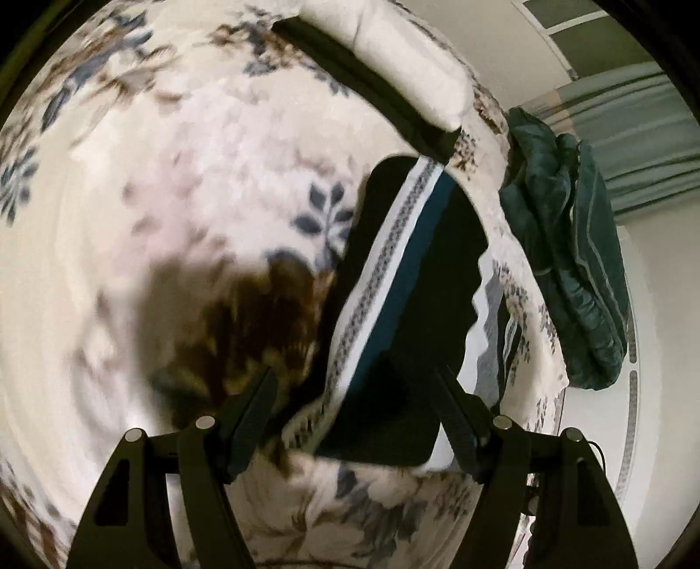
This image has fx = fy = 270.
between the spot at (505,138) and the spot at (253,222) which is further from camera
Between the spot at (505,138) and the spot at (253,222), the greater distance from the camera belongs to the spot at (505,138).
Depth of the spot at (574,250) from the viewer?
Looking through the camera, the spot at (574,250) is about 41.5 cm away.
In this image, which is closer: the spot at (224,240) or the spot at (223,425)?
In the depth comparison of the spot at (224,240) and the spot at (223,425), the closer one is the spot at (223,425).
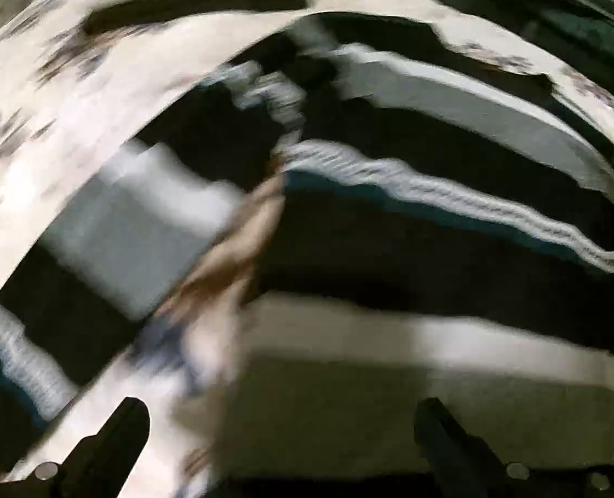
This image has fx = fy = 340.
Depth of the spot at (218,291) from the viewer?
Looking through the camera, the spot at (218,291) is about 19.3 cm away.
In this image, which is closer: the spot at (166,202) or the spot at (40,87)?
In the depth comparison of the spot at (166,202) and the spot at (40,87), the closer one is the spot at (166,202).
